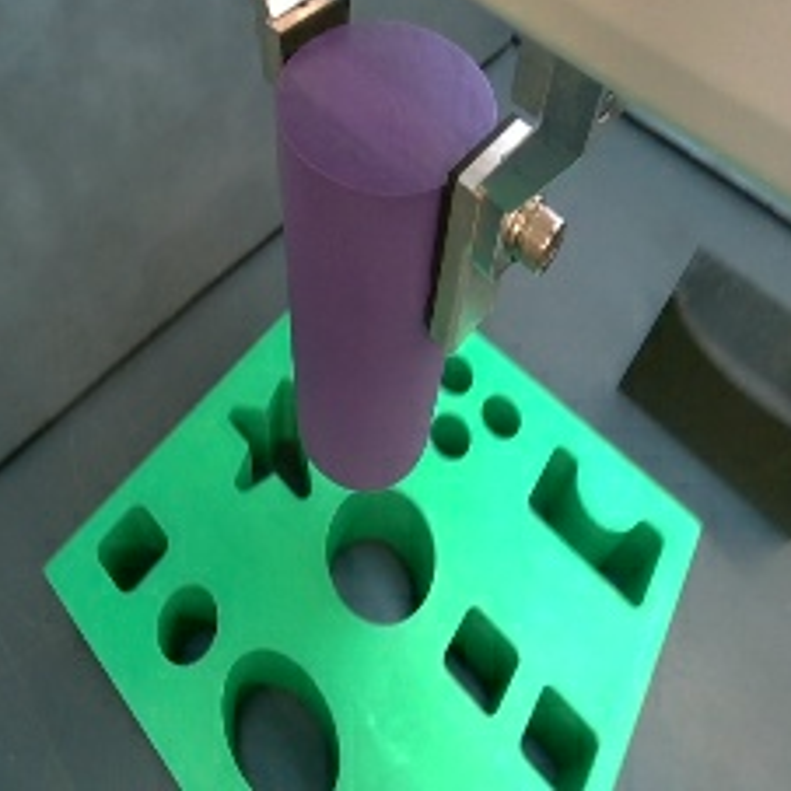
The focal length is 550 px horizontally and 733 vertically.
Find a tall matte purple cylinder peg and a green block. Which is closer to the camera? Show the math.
Tall matte purple cylinder peg: pixel (372, 117), depth ≈ 12.0 cm
Green block: pixel (547, 572), depth ≈ 26.3 cm
Depths: 12.0 < 26.3
Closer: tall matte purple cylinder peg
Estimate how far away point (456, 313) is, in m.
0.125
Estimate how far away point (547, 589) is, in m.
0.259
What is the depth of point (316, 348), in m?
0.145
